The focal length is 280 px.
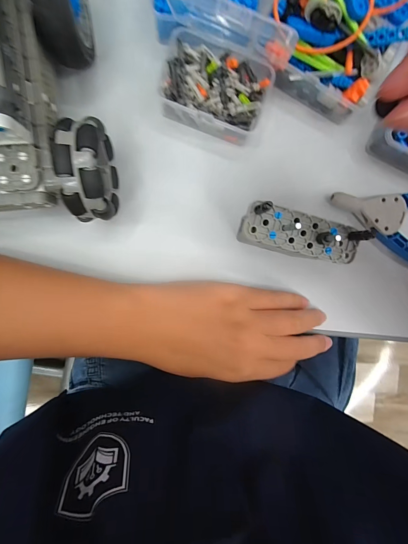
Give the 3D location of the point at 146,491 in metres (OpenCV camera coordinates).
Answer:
(-0.035, 0.132, 0.169)

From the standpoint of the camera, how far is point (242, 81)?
0.200 meters

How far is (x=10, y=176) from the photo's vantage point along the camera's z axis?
0.540 feet

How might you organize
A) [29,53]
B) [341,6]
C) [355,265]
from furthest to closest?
1. [355,265]
2. [341,6]
3. [29,53]

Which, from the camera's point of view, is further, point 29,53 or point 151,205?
point 151,205

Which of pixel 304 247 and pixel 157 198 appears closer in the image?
pixel 304 247

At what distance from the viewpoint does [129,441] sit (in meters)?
0.203

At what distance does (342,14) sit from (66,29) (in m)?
0.178

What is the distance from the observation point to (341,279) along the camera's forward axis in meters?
0.249

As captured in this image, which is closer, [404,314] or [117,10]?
[117,10]

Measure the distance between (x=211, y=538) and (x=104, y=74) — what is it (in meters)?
0.302

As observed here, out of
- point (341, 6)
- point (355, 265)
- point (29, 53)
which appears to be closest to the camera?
point (29, 53)

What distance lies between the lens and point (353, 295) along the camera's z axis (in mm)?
252

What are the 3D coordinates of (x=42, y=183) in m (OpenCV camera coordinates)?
(-0.098, -0.054, 0.171)

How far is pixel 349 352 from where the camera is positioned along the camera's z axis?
1.404 ft

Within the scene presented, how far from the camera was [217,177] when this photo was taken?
0.747 feet

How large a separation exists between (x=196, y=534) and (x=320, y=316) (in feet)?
0.550

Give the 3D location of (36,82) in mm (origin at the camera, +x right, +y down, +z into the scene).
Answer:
(-101, -114, 170)

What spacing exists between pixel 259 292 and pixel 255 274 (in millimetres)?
28

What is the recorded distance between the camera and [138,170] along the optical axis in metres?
0.220

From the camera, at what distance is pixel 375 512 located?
0.612 feet

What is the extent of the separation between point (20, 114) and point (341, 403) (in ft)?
1.631

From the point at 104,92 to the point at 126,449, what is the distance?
259 mm
